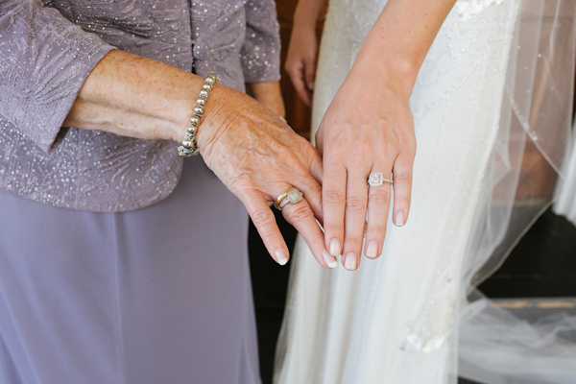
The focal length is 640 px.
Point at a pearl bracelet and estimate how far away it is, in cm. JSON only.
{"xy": [196, 118], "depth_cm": 49.6}
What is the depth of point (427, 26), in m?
0.573
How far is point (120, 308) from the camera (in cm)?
61.4
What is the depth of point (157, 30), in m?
0.551
